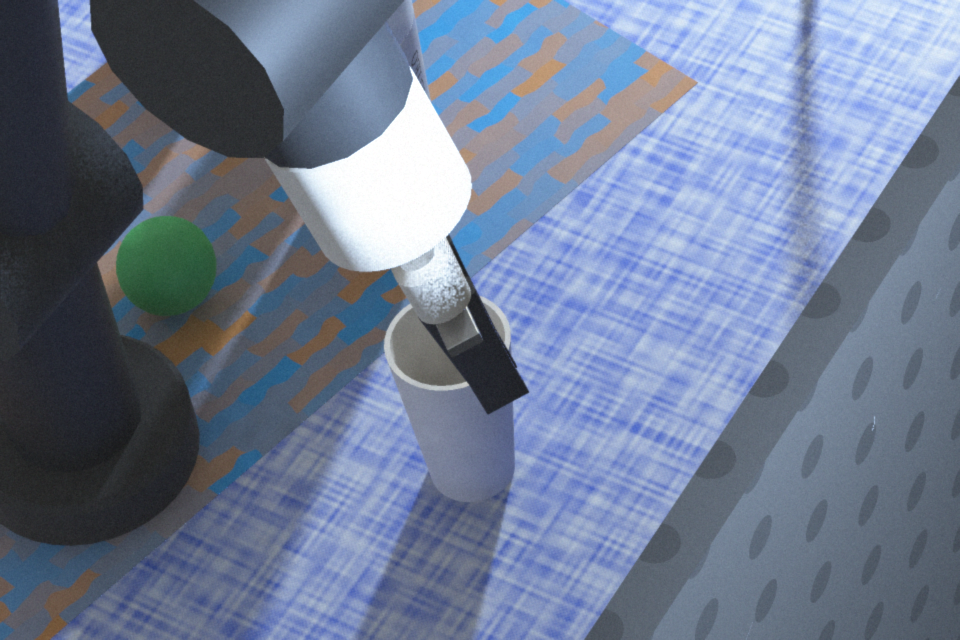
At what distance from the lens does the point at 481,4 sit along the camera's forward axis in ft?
6.637

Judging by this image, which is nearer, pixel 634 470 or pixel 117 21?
pixel 117 21

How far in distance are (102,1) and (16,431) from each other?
0.499 metres

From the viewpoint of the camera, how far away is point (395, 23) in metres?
1.786

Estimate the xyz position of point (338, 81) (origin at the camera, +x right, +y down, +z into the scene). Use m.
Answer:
(-0.057, -0.096, 1.344)

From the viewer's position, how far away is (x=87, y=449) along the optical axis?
5.827ft

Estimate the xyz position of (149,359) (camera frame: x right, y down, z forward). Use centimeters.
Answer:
(-18.2, 2.2, 183.0)

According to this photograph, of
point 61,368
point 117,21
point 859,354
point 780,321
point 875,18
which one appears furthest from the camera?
point 875,18

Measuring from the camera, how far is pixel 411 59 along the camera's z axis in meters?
1.817

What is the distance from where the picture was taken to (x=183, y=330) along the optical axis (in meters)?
1.887

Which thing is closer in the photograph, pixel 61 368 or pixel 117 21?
pixel 117 21

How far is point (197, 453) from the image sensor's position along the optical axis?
182.3 cm

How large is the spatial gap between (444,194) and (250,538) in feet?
1.424

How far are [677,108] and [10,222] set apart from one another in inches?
18.97

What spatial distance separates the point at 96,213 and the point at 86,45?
39.5cm

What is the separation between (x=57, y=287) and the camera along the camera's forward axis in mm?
1658

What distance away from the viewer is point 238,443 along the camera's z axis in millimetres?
1830
